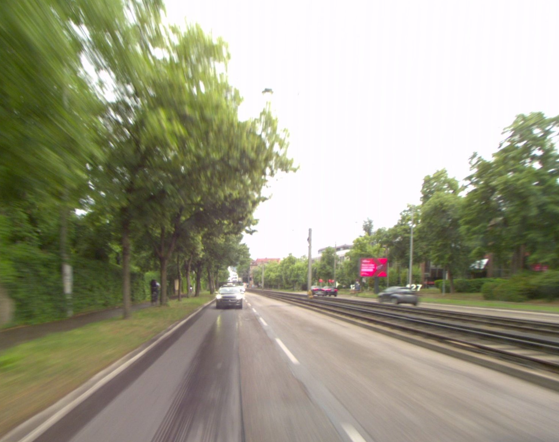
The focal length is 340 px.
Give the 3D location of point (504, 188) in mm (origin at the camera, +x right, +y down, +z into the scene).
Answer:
(17039, -2145, 29869)

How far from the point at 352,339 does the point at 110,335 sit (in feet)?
22.0

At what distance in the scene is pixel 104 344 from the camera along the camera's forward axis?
717 cm

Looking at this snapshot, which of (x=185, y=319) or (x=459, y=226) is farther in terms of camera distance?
(x=459, y=226)

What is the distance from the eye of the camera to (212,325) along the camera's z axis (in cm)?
1284

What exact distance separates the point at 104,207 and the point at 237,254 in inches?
1075

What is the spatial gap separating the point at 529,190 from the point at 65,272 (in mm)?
32099

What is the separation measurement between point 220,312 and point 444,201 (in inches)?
1138

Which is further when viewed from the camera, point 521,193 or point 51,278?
point 521,193

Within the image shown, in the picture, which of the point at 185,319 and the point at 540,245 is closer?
the point at 185,319

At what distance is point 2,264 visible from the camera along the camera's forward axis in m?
8.73

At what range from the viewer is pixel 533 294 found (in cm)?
2939

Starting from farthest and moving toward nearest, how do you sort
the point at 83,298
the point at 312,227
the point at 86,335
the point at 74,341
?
the point at 312,227 > the point at 83,298 > the point at 86,335 > the point at 74,341

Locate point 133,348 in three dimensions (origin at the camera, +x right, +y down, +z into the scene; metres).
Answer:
(-3.44, 2.94, 7.23)

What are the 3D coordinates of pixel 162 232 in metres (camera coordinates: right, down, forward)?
(-6.60, 0.59, 18.43)

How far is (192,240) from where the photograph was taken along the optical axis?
21.0 metres

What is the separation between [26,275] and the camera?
9.78 metres

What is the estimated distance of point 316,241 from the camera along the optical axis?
119 ft

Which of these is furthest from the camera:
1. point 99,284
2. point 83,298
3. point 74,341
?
point 99,284

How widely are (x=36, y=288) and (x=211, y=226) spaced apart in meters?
9.72

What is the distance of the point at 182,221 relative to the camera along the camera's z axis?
20.9m

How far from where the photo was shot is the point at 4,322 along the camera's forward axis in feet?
27.8

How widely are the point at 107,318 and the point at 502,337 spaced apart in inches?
550
